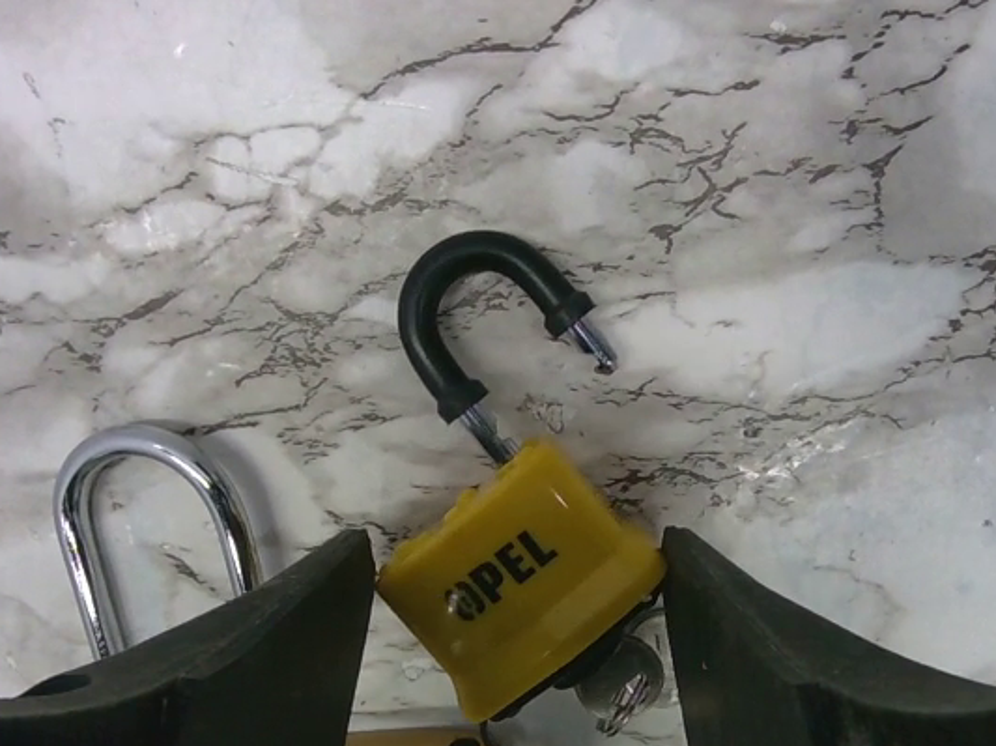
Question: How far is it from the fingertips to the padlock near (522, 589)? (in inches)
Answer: About 0.7 in.

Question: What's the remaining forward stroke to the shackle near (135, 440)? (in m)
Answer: Estimated 0.021 m.

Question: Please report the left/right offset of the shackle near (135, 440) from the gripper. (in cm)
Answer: About 8.1 cm to the left, I think.

